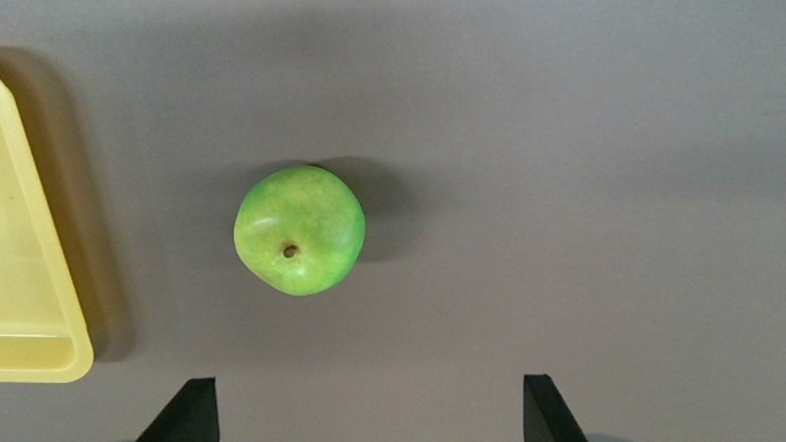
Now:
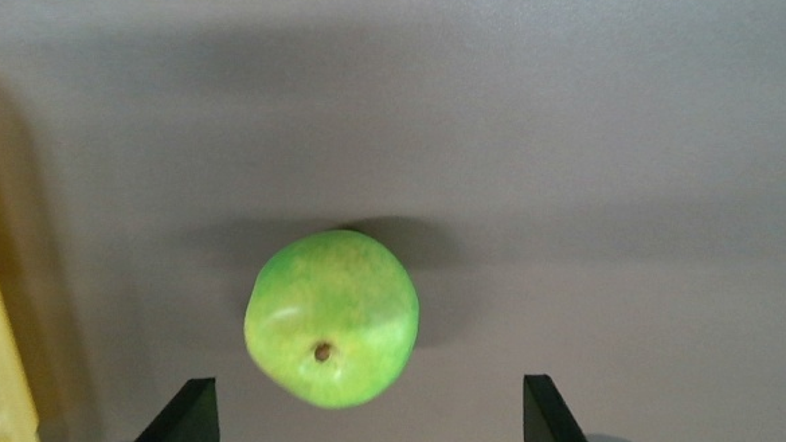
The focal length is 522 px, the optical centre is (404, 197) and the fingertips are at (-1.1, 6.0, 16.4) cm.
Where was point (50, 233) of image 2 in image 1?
[90, 176]
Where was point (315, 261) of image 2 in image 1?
[281, 184]
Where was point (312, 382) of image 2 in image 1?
[282, 273]
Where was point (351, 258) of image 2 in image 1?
[307, 182]
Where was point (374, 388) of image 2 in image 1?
[329, 278]
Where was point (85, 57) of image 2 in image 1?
[111, 40]
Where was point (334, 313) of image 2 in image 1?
[294, 220]
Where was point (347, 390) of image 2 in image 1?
[308, 279]
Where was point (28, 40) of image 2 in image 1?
[69, 29]
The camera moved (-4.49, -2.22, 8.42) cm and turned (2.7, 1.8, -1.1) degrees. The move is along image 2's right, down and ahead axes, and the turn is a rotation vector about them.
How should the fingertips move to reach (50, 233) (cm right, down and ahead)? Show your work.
Match in image 1: (90, 176)
Lens distortion: small
With the camera's turn undone = (90, 176) rotated by (-2.7, -1.8, 1.1) degrees = (68, 194)
Parallax in y = 194 - 233 = -39 px
Pixels from centre = 194 - 197 = -3 px
Depth = (focal length * move down - pixels from centre * move ahead) / parallax = (522 * (-2.22) - (-3) * 8.42) / (-39) = (-1158.84 - (-25.26)) / (-39) = -1133.58 / (-39) = 29.1 cm
Right of the camera ≈ -20.1 cm
Down from the camera ≈ 2.0 cm
Offset = (right, down, depth) - fingertips = (-20.1, 2.0, 29.1) - (-1.1, 6.0, 16.4) = (-19.0, -4.0, 12.7) cm
Between the fingers? no
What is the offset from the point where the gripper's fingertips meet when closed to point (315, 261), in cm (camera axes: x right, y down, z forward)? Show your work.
Match in image 1: (281, 184)
Lens distortion: small
With the camera's turn undone = (281, 184) rotated by (-2.7, -1.8, 1.1) degrees = (264, 206)
Parallax in y = 206 - 261 = -55 px
Pixels from centre = 206 - 197 = 9 px
Depth = (focal length * move down - pixels from centre * move ahead) / parallax = (522 * (-2.22) - 9 * 8.42) / (-55) = (-1158.84 - 75.78) / (-55) = -1234.62 / (-55) = 22.4 cm
Right of the camera = (x - centre x) * depth / focal length = (315 - 404) * 22.4 / 522 = -3.8 cm
Down from the camera = (y - centre y) * depth / focal length = (261 - 197) * 22.4 / 522 = 2.7 cm
Offset = (right, down, depth) - fingertips = (-3.8, 2.7, 22.4) - (-1.1, 6.0, 16.4) = (-2.7, -3.3, 6.0) cm
Between the fingers? no
